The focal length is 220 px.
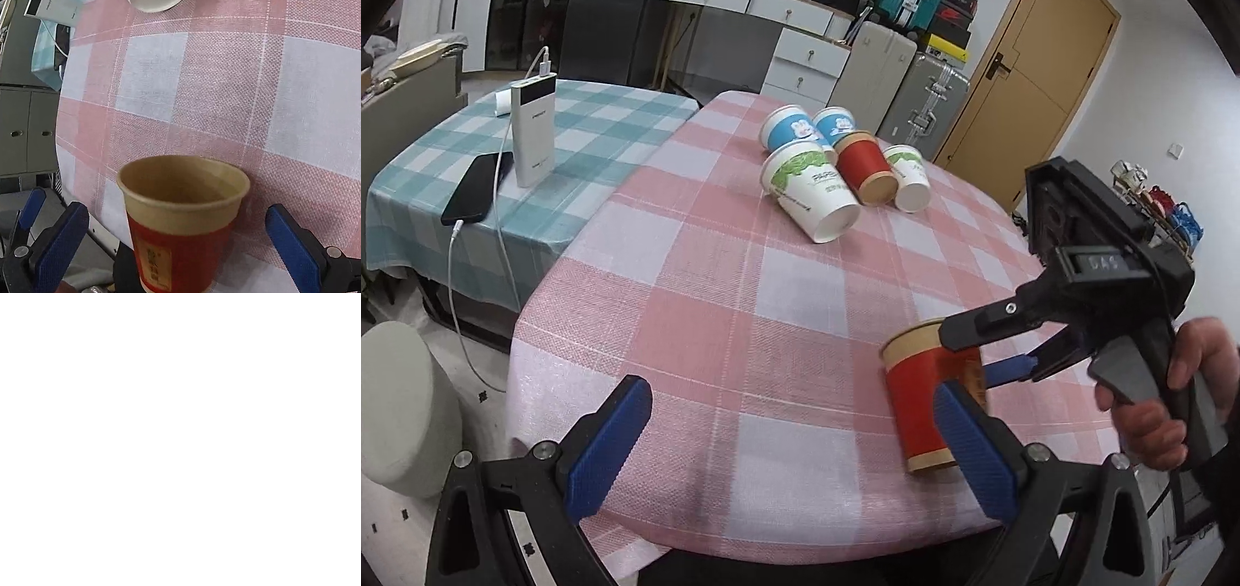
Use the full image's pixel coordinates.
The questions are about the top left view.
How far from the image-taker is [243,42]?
12.4 cm

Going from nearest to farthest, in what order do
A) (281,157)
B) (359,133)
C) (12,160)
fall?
(359,133) → (281,157) → (12,160)

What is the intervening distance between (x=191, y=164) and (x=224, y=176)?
0.076 feet

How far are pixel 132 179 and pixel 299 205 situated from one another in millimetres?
99

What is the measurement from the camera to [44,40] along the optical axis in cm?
58.3

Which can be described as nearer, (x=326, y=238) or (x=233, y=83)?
(x=326, y=238)

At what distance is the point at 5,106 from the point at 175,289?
99.8cm

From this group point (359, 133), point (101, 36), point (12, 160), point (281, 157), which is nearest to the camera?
point (359, 133)

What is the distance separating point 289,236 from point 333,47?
0.103m

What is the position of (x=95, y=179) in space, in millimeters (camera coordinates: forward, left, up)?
(235, 98, -39)

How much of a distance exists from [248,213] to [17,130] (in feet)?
3.371

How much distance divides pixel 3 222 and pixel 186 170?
4.143ft

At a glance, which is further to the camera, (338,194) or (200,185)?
(200,185)

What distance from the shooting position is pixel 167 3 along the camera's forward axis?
152 millimetres

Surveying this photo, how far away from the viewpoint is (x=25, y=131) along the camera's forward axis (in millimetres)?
815

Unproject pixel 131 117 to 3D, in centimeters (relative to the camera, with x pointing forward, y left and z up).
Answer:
(19.2, 4.5, 2.7)

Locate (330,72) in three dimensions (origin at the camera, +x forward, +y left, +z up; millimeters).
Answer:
(93, -84, 41)

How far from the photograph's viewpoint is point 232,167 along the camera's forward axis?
124 millimetres

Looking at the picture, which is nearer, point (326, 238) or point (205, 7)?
point (326, 238)

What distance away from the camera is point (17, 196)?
1.056 metres

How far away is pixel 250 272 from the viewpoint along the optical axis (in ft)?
0.419

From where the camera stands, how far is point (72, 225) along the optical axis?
0.087 meters

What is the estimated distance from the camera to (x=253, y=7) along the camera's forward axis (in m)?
0.116
